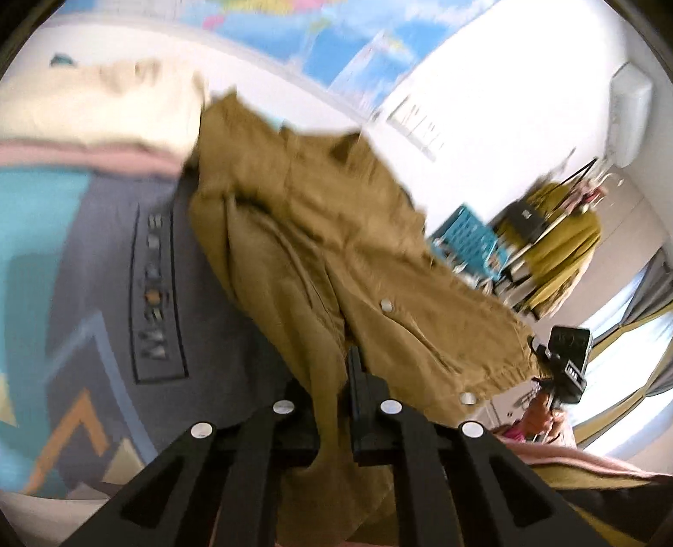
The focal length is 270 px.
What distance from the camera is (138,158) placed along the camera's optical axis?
0.183 meters

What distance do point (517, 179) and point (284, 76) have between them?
103.4 centimetres

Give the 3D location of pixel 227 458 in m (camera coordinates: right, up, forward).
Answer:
(-0.033, -0.055, 0.061)

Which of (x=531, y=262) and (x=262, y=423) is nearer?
(x=262, y=423)

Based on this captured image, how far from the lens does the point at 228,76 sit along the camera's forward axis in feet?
1.156

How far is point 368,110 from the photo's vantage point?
522 mm

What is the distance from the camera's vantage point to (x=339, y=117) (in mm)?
517

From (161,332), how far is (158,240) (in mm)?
81

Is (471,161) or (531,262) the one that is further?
(531,262)

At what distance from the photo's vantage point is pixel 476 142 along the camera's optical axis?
69.2cm

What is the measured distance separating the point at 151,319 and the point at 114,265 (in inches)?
2.02

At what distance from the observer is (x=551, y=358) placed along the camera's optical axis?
27.5cm

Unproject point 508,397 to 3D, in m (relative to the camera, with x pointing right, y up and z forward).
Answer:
(1.364, -0.954, 1.612)

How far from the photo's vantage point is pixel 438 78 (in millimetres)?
480

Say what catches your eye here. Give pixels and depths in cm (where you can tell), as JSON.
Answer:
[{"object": "cream garment", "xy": [96, 105]}, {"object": "blue crate", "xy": [468, 239], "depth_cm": 94.9}, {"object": "olive-brown jacket", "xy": [316, 234]}, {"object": "clothes rack", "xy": [558, 234], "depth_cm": 89.1}]

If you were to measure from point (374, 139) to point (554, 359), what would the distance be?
59.6 centimetres

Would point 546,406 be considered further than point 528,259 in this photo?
No

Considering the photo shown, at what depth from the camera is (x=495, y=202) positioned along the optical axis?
1021 mm
